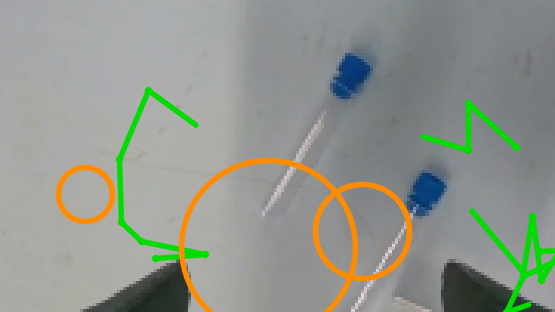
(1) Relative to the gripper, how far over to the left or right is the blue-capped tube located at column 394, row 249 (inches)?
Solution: right 1.4
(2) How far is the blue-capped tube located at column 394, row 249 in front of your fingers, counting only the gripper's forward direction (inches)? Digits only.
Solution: 1.9
